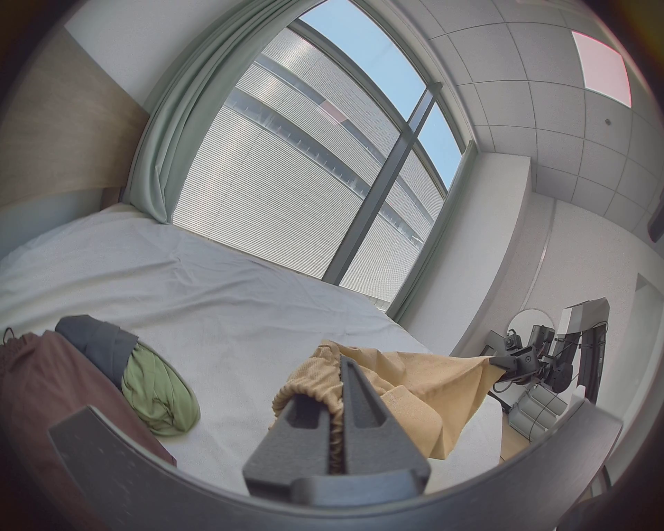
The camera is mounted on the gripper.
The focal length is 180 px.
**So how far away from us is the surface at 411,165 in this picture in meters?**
About 1.59 metres.

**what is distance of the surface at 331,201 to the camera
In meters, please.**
About 1.38 metres.

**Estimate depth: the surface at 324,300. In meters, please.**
About 1.04 metres.

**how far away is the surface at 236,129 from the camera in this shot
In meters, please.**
About 0.81 metres.

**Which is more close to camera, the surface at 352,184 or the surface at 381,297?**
The surface at 352,184.

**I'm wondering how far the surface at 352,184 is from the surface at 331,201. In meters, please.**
About 0.25 metres.

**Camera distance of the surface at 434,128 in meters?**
About 1.59 metres.

